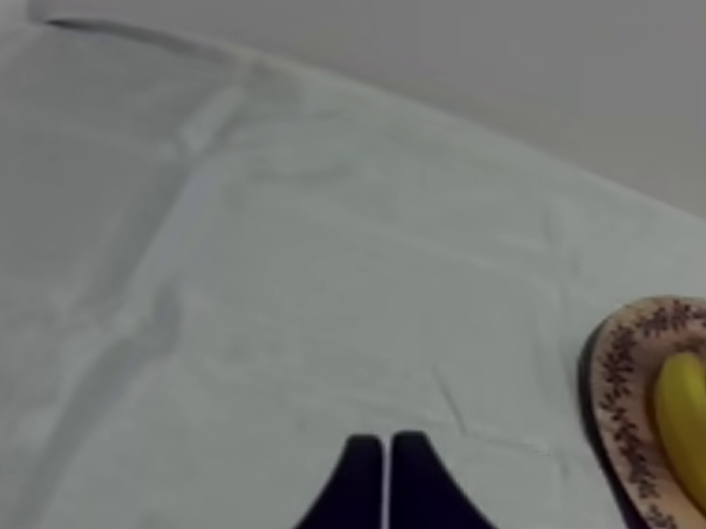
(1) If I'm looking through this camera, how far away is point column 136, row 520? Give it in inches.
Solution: Roughly 12 inches
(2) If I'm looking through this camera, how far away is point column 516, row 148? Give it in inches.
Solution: Roughly 26 inches
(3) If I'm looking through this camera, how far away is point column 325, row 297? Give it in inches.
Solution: Roughly 17 inches
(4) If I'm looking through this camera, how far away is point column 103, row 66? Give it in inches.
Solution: Roughly 23 inches
